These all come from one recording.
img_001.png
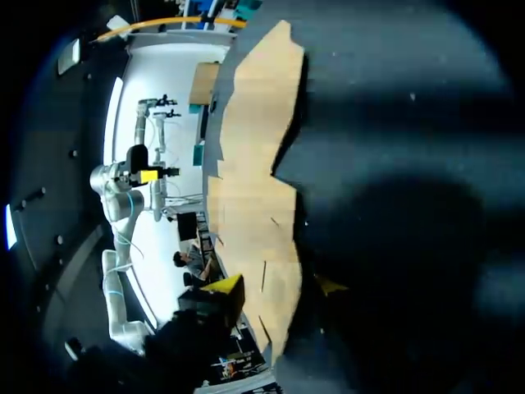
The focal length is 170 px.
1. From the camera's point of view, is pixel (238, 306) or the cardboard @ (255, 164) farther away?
I think the cardboard @ (255, 164).
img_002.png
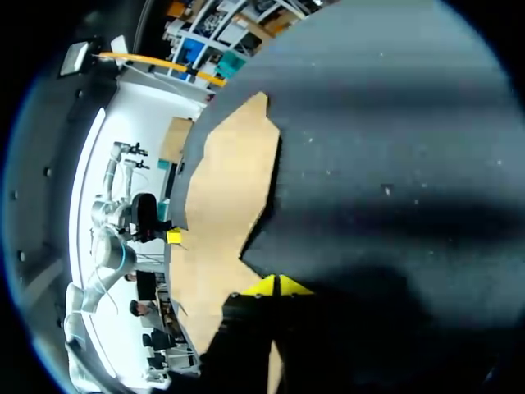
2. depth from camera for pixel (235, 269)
I'd estimate 0.144 metres.
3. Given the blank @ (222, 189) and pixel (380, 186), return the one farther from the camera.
That's the blank @ (222, 189).
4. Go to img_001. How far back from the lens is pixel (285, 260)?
Its depth is about 0.132 metres.
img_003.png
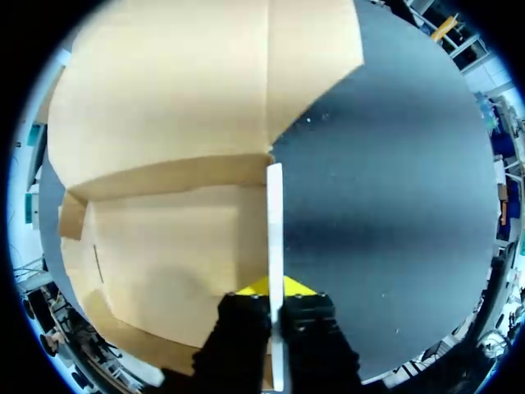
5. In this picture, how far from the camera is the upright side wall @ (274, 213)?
Looks like 0.070 metres.
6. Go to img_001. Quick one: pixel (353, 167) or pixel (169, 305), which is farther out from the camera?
Pixel (169, 305) lies farther out.
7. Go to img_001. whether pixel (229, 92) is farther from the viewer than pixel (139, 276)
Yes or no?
No
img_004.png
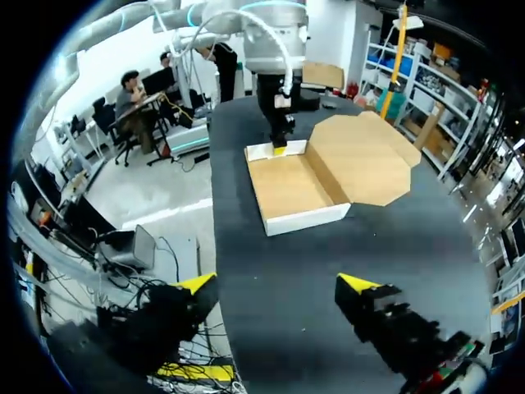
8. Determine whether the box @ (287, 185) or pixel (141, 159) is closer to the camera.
It's the box @ (287, 185).
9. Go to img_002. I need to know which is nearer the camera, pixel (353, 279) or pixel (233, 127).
Pixel (353, 279) is closer.
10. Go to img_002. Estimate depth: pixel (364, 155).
Close to 0.076 metres.
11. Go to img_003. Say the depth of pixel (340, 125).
Around 0.107 metres.
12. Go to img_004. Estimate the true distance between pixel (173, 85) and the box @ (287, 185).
Looks like 1.987 metres.
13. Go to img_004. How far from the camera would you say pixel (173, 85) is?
The camera is 1.280 metres from pixel (173, 85).
